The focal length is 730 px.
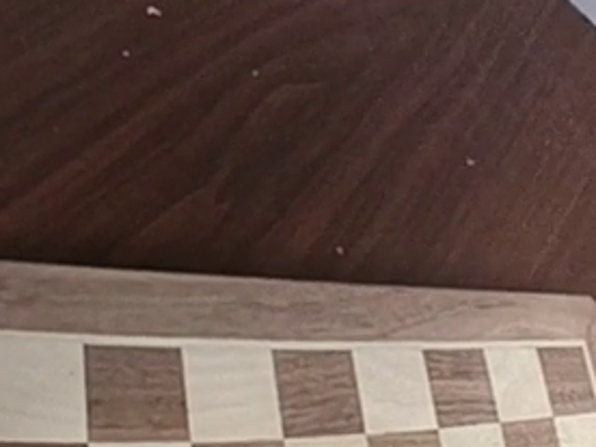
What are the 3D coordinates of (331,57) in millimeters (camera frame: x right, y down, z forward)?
(17, -82, 356)

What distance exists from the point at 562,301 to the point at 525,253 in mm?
45

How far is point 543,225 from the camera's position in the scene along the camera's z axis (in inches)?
14.56

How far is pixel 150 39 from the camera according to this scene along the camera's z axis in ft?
1.008

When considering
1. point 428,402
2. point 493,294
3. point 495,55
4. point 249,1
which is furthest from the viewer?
point 495,55

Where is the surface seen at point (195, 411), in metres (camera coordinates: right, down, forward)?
(-0.030, 0.056, 0.209)

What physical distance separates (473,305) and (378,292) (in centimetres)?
4.6

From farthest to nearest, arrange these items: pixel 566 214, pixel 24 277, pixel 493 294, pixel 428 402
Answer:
pixel 566 214 → pixel 493 294 → pixel 428 402 → pixel 24 277

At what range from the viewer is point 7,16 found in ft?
0.916

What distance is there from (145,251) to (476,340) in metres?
0.130

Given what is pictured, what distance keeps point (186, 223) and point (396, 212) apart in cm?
10.1

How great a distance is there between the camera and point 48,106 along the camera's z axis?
267 millimetres

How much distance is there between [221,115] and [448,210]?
116mm

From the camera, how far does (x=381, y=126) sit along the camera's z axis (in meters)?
0.347

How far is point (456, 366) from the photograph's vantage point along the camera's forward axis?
0.265 meters

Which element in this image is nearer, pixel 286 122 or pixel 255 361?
pixel 255 361

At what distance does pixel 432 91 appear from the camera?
380 millimetres

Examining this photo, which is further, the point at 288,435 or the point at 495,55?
the point at 495,55

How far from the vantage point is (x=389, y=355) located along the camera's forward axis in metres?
0.253

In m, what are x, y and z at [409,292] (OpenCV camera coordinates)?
(0.042, 0.026, 0.271)

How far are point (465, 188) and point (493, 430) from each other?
13.3 cm

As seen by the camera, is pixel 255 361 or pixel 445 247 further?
pixel 445 247

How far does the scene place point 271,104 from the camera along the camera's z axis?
1.049 ft
